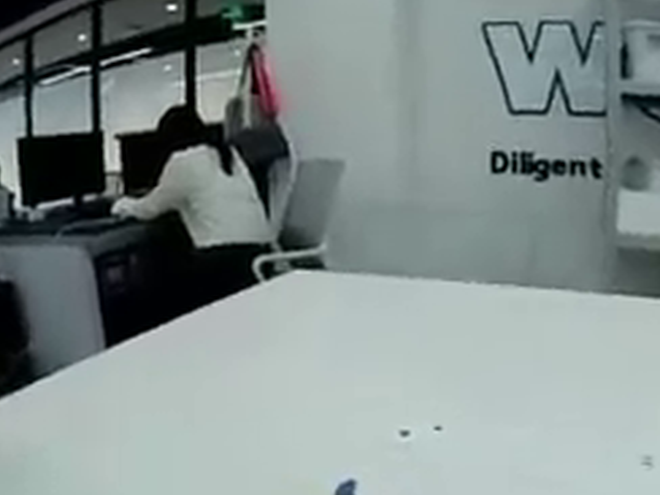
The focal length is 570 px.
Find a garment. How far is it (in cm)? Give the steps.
Pixel: (217, 204)
Edge pixels: (189, 150), (194, 242)
Span in pixels = √((194 − 189)² + (242 − 150)²) = 92 px
Real span ≈ 36.2 cm
Distance = focal length × real span ÷ span in pixels = 570 × 36.2 ÷ 92 = 224.3 cm
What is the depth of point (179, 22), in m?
3.638
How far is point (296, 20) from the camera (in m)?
2.599
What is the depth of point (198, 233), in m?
2.166
